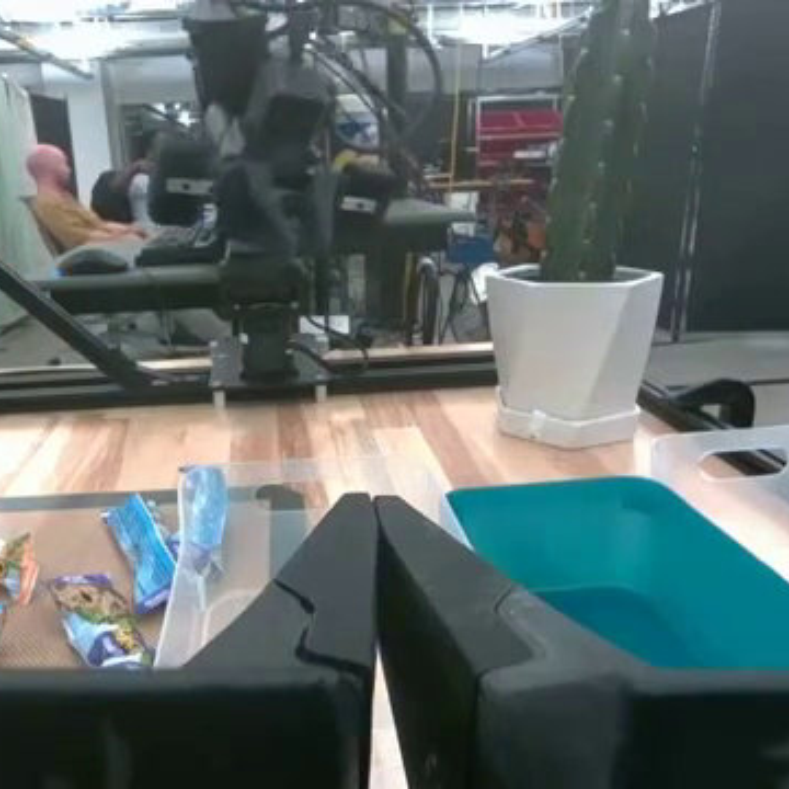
**Question:** From the jaws, how far left or right is the teal tub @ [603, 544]?
**Answer:** Right 16.3 cm

**Question:** Along the approach axis, how far is the teal tub ahead of the jaws?
**Answer:** Approx. 25.6 cm

**Question:** From the hand camera, give the teal tub's vertical offset from the gripper centerline.
**Answer:** Down 16.6 cm

